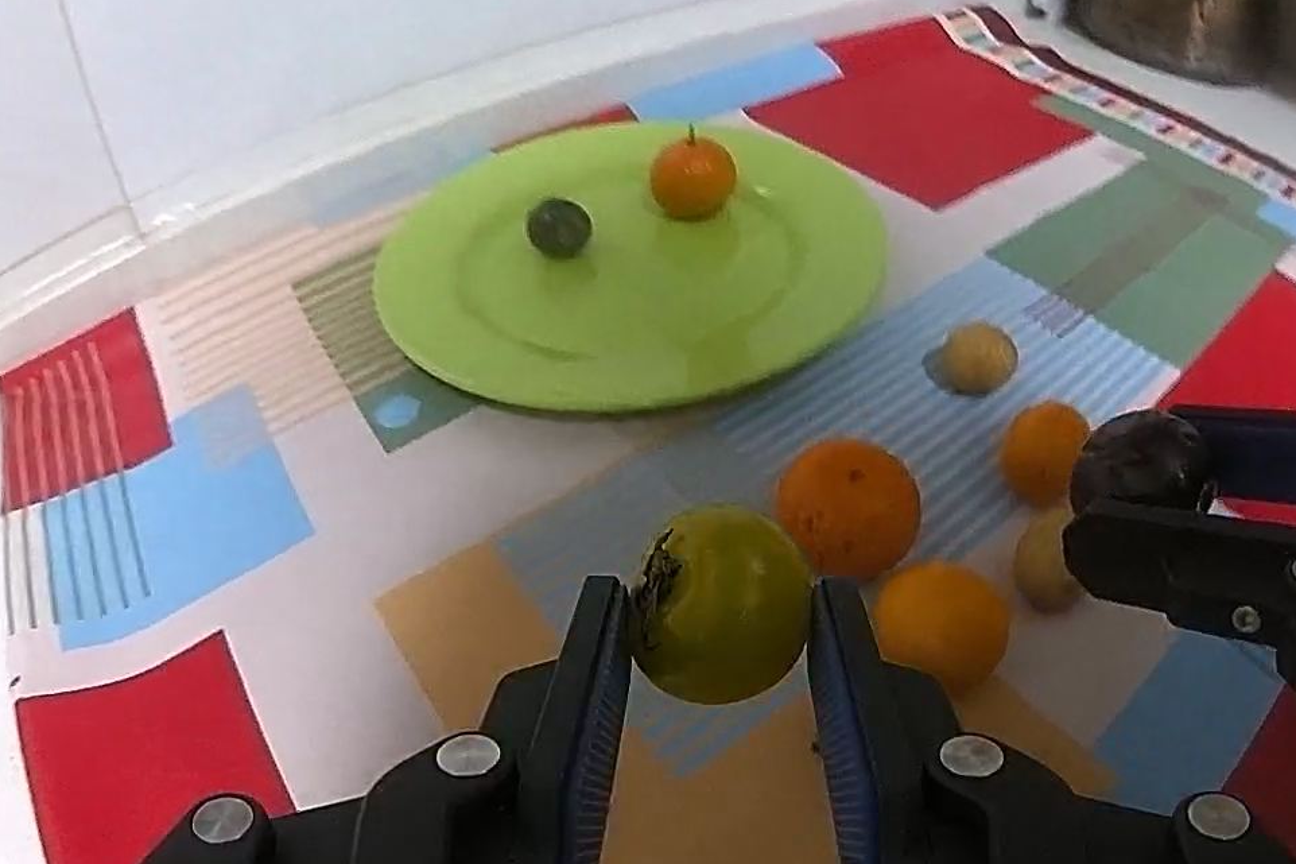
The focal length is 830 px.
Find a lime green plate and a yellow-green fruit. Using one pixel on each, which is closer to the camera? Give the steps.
Lime green plate: pixel (671, 312), depth ≈ 33.3 cm
Yellow-green fruit: pixel (724, 585), depth ≈ 11.1 cm
Compare the depths: 11.1 < 33.3
Answer: yellow-green fruit
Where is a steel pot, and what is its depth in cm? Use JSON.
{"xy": [1157, 2], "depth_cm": 54.9}
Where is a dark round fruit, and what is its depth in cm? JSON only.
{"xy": [1143, 457], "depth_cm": 13.6}
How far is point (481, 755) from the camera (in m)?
0.078
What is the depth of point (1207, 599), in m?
0.105
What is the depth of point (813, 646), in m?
0.116
